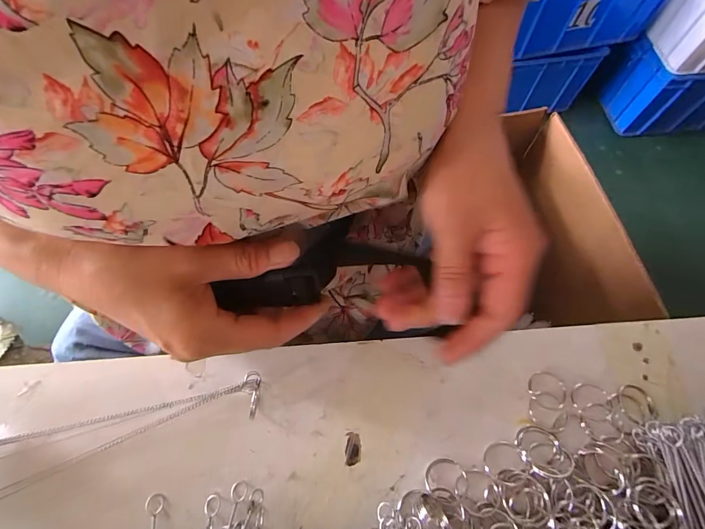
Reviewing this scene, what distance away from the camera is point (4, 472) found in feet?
0.70

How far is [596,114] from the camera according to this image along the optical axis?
1318 millimetres

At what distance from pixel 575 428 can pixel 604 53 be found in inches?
53.22

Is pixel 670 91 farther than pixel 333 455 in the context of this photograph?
Yes

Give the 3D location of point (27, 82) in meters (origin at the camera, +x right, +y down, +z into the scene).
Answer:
(-0.099, -0.055, 0.110)

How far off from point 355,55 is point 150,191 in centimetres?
9.3

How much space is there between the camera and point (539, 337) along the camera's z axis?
0.828 ft

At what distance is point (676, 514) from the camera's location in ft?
0.63

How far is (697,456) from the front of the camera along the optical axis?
0.20 meters

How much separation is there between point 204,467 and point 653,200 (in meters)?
1.87

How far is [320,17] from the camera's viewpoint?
12.3 cm

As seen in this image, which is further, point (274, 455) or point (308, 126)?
point (274, 455)

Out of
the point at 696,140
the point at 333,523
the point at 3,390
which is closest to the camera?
the point at 333,523

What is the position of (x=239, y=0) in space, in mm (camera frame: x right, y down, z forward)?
(-36, -84, 115)

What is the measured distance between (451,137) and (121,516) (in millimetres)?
281

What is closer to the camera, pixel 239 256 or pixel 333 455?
pixel 239 256

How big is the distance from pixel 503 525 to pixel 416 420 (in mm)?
70

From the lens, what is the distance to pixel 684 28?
3.349 feet

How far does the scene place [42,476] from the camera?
0.21 metres

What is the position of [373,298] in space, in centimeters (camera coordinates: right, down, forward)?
(1.6, 2.6, 27.8)

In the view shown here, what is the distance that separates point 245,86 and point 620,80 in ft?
5.22

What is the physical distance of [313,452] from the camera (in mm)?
223

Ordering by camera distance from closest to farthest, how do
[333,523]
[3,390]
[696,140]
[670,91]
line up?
[333,523]
[3,390]
[670,91]
[696,140]
